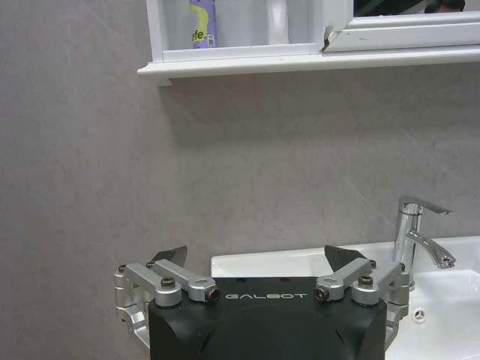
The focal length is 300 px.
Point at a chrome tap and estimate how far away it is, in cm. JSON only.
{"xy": [409, 238], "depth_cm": 55.9}
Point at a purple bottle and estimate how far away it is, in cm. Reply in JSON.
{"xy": [204, 37], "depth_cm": 49.7}
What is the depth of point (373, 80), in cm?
59.2
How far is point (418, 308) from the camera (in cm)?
56.0
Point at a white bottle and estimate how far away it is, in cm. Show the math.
Pixel: (277, 11)
Edges: (268, 22), (287, 21)
Size in pixels = sqrt((287 - 268)**2 + (22 - 21)**2) = 19 px
Real size ~ 3.3 cm
Distance = focal length * real size / size in pixels = 300 * 3.3 / 19 = 52.1 cm
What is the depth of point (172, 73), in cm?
46.0
